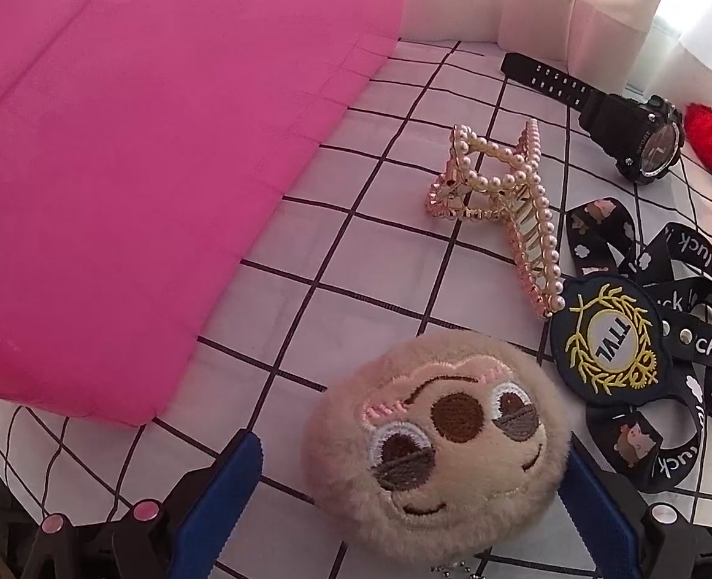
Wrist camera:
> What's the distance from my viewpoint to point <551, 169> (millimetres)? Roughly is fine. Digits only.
177
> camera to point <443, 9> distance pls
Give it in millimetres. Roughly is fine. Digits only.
235
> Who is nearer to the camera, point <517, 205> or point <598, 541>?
point <598, 541>
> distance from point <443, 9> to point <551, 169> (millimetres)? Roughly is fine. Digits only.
175
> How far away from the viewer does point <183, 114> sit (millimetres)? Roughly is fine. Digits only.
90
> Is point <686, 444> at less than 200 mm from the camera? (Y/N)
Y
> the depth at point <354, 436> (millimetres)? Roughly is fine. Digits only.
89
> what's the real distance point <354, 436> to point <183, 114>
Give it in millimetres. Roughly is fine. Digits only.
99
